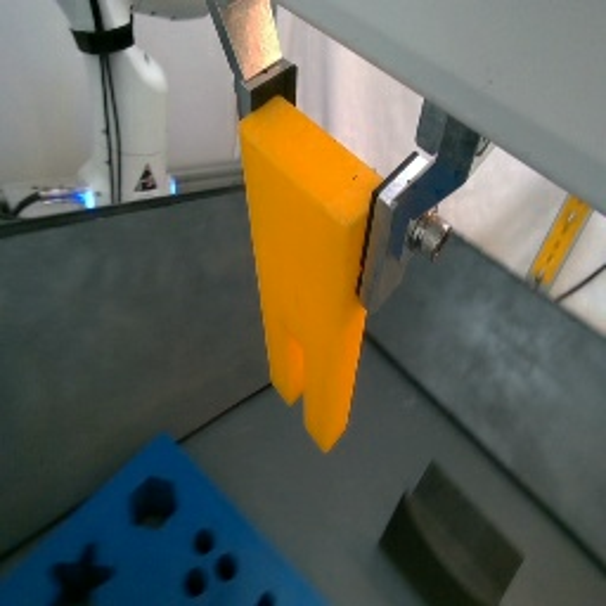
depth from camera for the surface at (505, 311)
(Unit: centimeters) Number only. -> 58.5
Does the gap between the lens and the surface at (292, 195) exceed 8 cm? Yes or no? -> yes
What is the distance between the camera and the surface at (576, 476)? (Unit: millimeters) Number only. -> 495
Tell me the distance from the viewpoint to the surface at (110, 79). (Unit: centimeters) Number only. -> 51.1
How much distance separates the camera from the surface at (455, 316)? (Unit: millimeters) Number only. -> 610
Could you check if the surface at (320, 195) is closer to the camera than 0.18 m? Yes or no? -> yes
